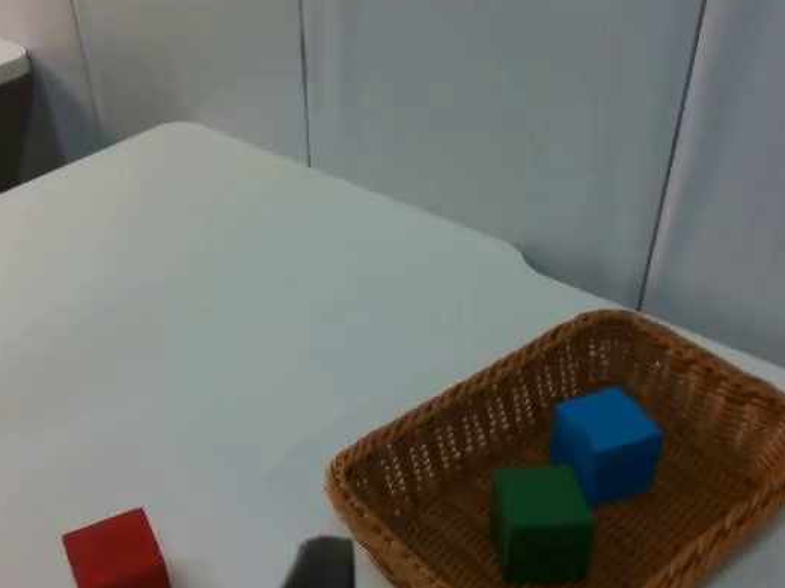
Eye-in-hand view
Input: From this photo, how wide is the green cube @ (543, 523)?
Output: Approximately 62 mm.
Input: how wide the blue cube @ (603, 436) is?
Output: Approximately 74 mm.
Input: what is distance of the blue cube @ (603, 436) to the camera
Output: Approximately 588 mm.
